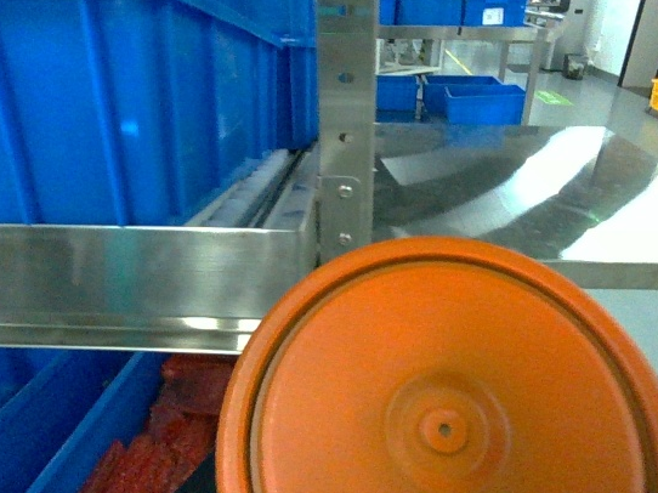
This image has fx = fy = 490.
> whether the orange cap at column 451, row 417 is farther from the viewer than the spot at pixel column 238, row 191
no
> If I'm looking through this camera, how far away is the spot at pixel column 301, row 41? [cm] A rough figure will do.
75
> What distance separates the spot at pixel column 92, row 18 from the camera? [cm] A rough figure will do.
30
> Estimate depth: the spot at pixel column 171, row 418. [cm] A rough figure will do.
85
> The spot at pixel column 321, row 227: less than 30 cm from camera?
no
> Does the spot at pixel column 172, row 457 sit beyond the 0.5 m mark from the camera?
yes
